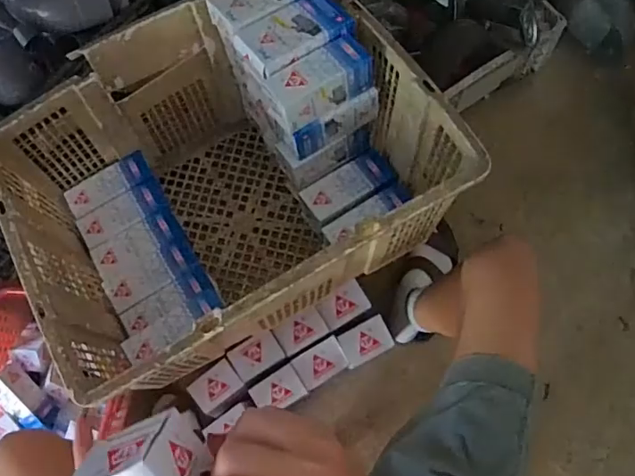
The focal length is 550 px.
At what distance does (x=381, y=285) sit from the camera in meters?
1.026

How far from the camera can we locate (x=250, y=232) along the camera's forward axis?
0.789m

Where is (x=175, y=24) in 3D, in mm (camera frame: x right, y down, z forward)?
(-158, -279, 649)

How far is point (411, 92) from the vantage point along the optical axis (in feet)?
1.979

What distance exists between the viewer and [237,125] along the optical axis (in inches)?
33.22

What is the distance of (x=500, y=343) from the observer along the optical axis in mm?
551

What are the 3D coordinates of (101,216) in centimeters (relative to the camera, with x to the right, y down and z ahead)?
(-29.4, -3.5, 71.8)

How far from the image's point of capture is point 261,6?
0.600 meters

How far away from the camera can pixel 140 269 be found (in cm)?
69.5

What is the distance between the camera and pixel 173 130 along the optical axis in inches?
30.92

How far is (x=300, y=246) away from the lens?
78.5 centimetres

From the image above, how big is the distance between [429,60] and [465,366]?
0.675m

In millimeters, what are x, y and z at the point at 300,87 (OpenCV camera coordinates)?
(-10, -164, 585)

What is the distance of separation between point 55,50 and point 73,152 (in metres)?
0.299

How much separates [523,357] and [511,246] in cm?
13.7
